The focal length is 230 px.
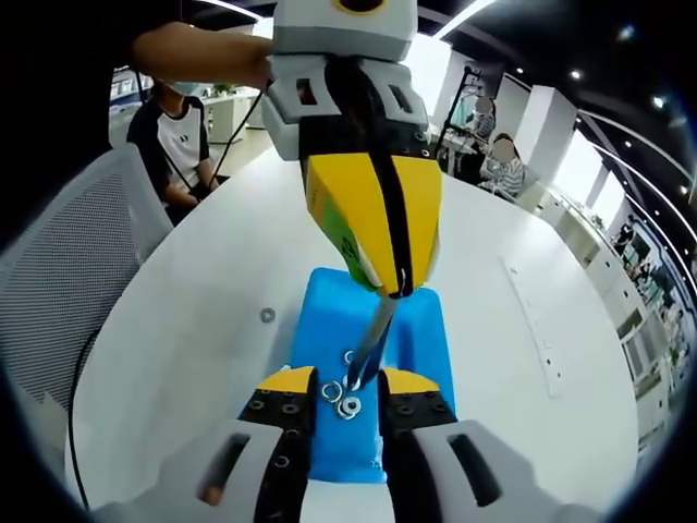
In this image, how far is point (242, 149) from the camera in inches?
99.43

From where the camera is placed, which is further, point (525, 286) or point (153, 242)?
point (525, 286)

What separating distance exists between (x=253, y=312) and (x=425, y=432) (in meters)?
0.202

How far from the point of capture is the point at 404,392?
0.082 m

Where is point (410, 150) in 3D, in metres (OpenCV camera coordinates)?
(0.023, -0.045, 0.079)

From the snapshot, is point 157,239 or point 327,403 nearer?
point 327,403

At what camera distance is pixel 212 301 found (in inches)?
8.34

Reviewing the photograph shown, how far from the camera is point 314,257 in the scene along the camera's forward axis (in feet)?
0.956

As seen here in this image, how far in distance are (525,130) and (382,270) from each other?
15.082ft

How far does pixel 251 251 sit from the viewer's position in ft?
0.906

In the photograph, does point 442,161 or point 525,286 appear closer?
point 525,286

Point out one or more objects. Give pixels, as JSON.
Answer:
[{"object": "tweezers", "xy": [370, 343]}]

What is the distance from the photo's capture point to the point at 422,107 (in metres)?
0.090

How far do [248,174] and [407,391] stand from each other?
1.600 ft

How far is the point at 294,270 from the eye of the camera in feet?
0.880

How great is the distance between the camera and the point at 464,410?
0.178m

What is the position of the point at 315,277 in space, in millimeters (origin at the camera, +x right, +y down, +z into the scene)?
(-30, 9, 200)

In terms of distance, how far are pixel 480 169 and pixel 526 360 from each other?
8.389 ft
